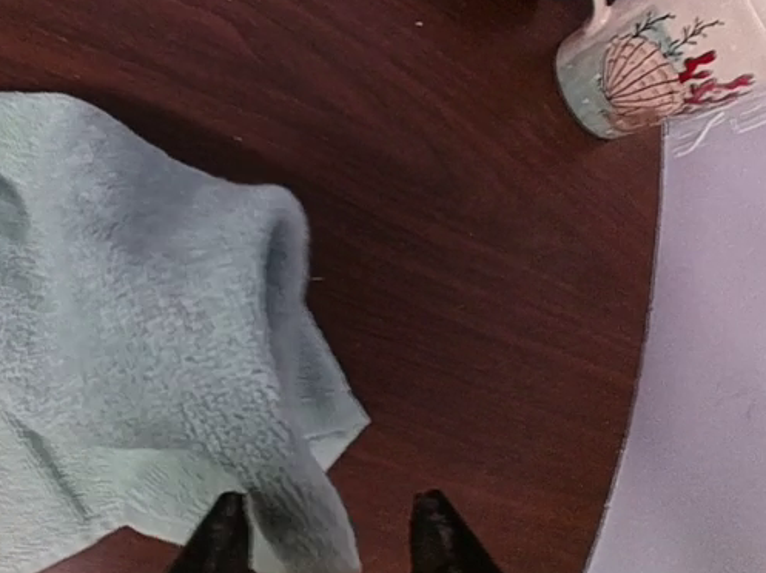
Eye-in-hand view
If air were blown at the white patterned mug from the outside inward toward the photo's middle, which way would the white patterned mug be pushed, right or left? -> left
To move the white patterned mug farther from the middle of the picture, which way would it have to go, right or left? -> right
